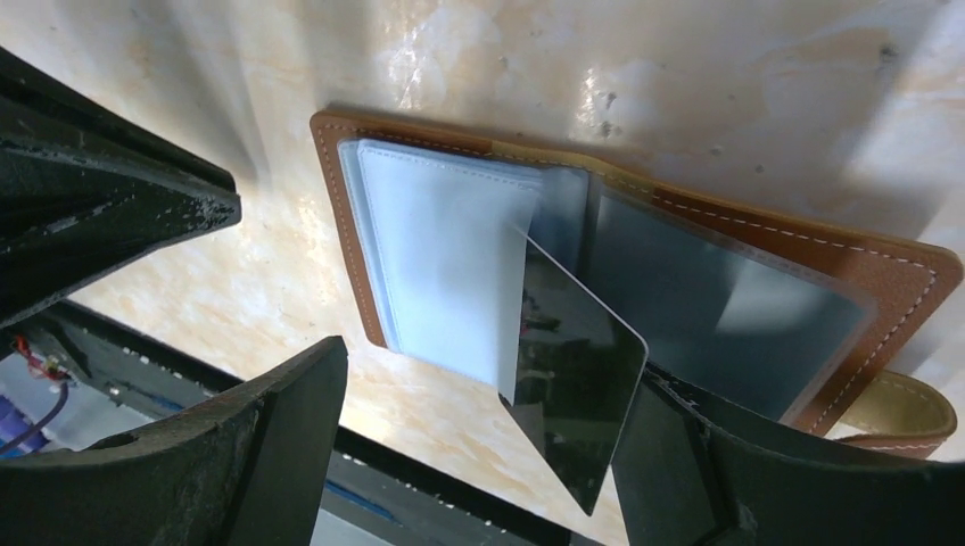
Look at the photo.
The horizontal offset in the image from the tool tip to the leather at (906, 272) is 94 millimetres right.
